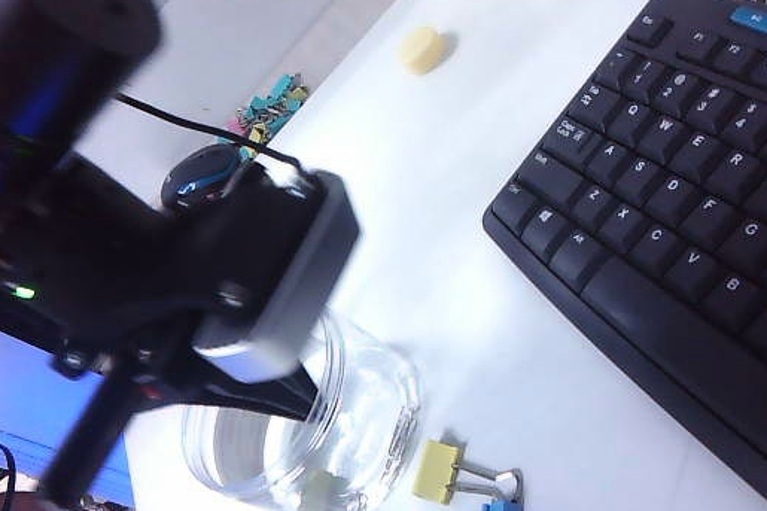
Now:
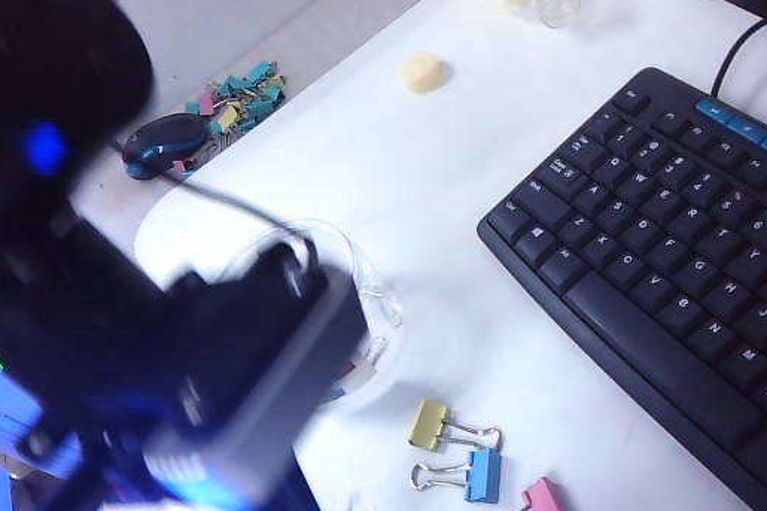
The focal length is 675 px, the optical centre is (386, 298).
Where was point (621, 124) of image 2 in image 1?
[639, 60]
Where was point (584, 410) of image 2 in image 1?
[622, 440]
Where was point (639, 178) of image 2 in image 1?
[665, 125]
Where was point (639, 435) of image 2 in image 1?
[695, 471]
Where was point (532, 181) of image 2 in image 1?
[537, 152]
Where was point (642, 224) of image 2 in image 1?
[672, 184]
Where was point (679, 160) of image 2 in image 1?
[714, 92]
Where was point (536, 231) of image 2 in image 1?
[544, 215]
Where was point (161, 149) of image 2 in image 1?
[195, 186]
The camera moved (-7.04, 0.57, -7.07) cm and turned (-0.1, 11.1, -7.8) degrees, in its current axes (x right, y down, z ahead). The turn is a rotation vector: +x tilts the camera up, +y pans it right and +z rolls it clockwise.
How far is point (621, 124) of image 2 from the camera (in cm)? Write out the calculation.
Same point in image 1: (639, 60)
Lens distortion: small
Without the rotation = (639, 60) rotated by (0.1, -11.1, 7.8) degrees = (527, 98)
Disparity in x = 527 - 621 = -94 px
Pixels from centre = 527 - 386 = 141 px
Depth = (focal length * move right - pixels from centre * move ahead) / disparity = (675 * (-7.04) - 141 * (-7.07)) / (-94) = (-4752 - (-996.87)) / (-94) = -3755.13 / (-94) = 39.9 cm
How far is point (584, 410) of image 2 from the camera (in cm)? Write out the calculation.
Same point in image 1: (622, 440)
Lens distortion: small
Without the rotation = (622, 440) rotated by (0.1, -11.1, 7.8) degrees = (463, 453)
Disparity in x = 463 - 584 = -121 px
Pixels from centre = 463 - 386 = 77 px
Depth = (focal length * move right - pixels from centre * move ahead) / disparity = (675 * (-7.04) - 77 * (-7.07)) / (-121) = (-4752 - (-544.39)) / (-121) = -4207.61 / (-121) = 34.8 cm
